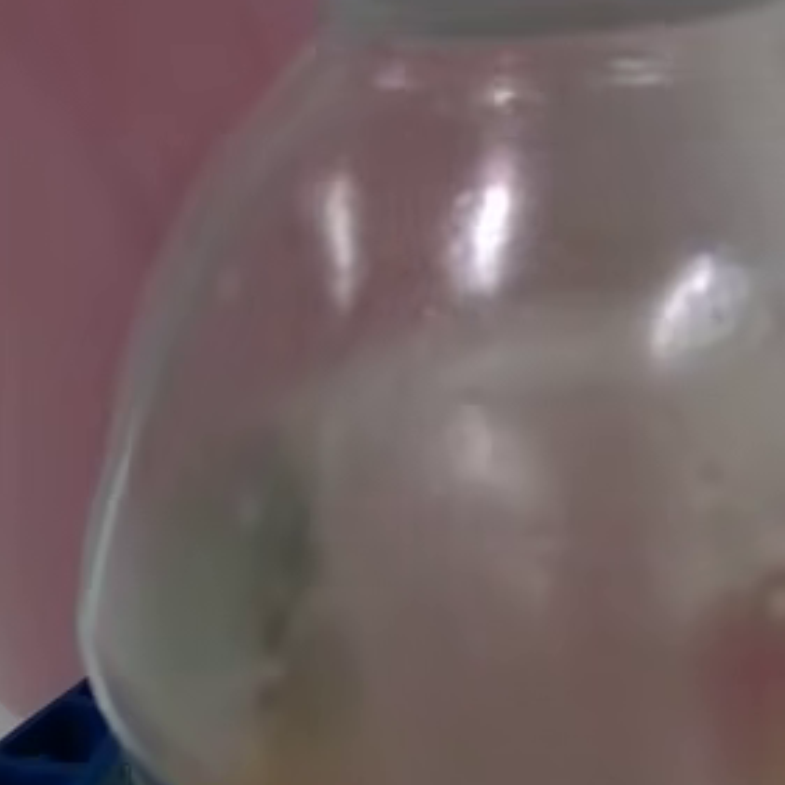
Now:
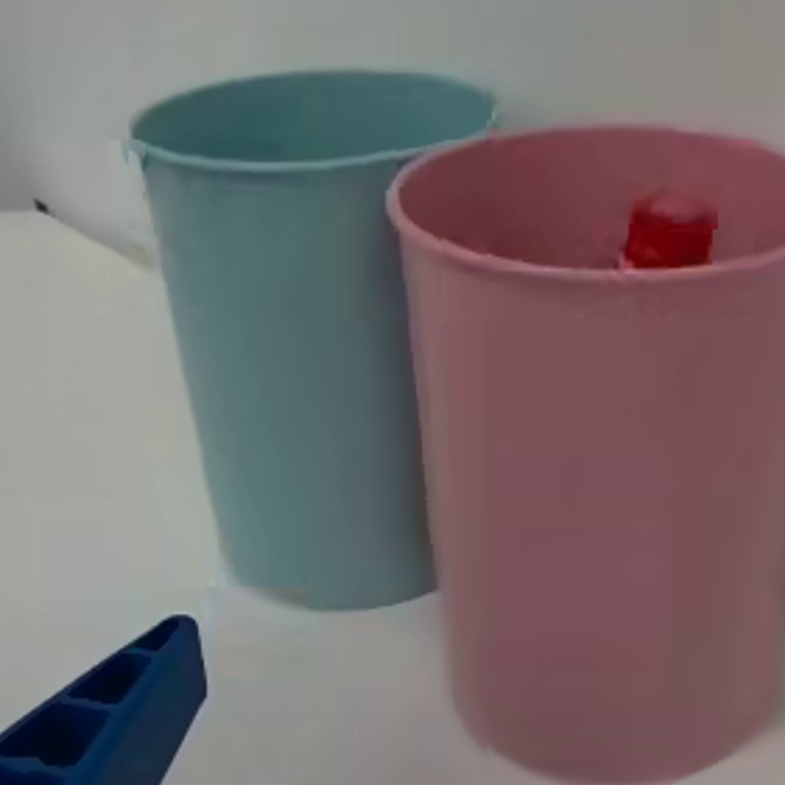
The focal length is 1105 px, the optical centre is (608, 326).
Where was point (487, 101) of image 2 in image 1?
out of view
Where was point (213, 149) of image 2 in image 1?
out of view
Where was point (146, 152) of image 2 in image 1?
out of view
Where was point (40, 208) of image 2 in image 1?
out of view
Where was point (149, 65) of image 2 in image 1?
out of view
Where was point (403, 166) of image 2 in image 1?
out of view
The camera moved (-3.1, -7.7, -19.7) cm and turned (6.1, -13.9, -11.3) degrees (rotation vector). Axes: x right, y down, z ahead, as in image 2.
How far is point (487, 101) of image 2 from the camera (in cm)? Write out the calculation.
Same point in image 1: out of view, so can't triangulate
Depth by eye ≈ 52.1 cm
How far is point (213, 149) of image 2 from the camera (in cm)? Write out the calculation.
Same point in image 1: out of view, so can't triangulate
Depth by eye ≈ 52.1 cm
